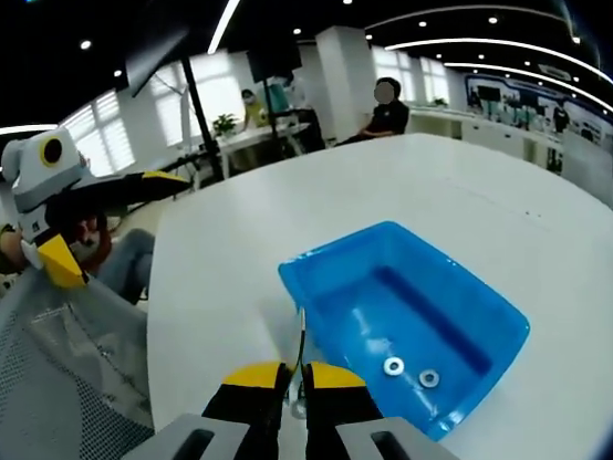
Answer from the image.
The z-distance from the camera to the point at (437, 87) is 448.9 cm.
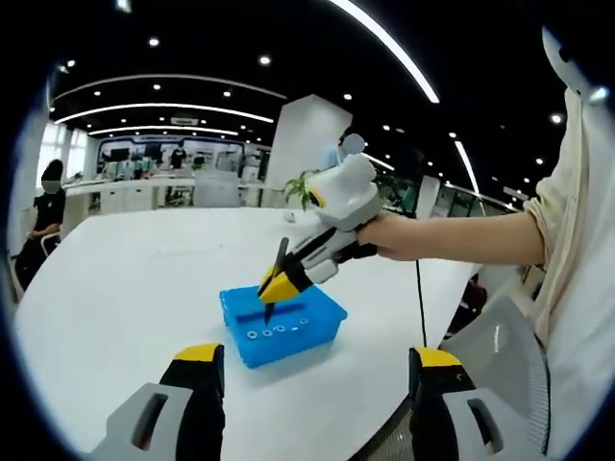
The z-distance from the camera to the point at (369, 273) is 59.9 cm.
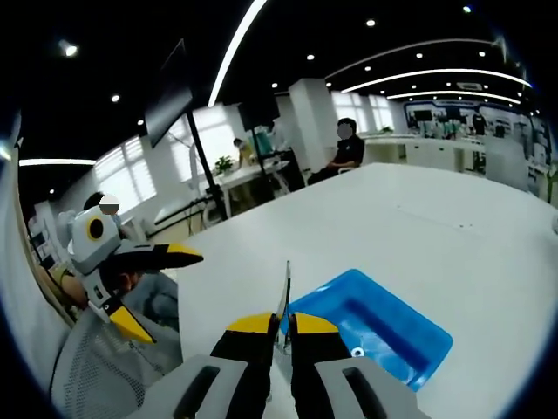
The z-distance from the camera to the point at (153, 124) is 71.2 cm.
